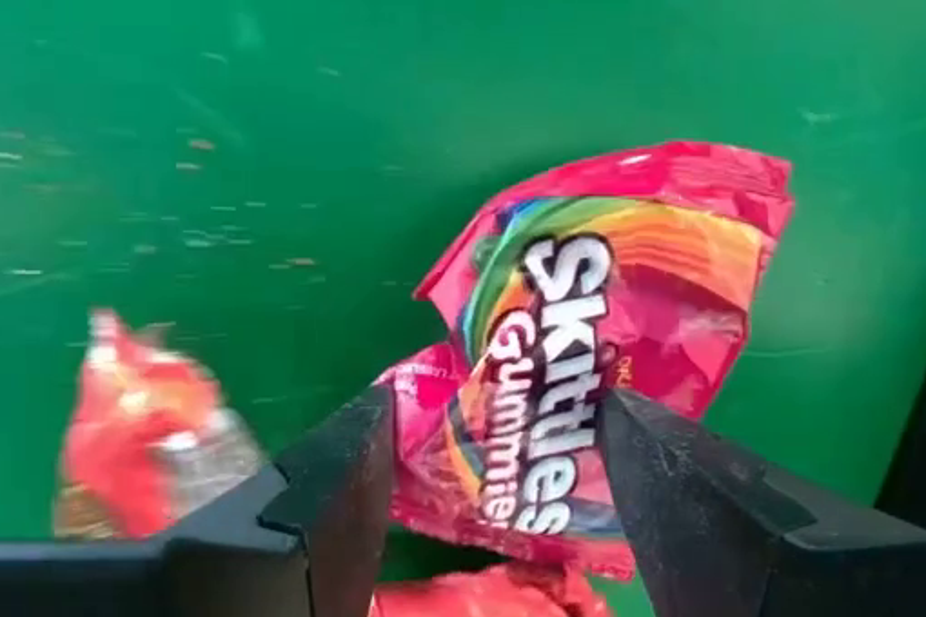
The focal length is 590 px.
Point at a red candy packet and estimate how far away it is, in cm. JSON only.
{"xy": [592, 284], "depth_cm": 10.0}
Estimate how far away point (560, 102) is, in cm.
11.8
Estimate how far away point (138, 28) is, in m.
0.102
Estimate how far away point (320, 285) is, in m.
0.118
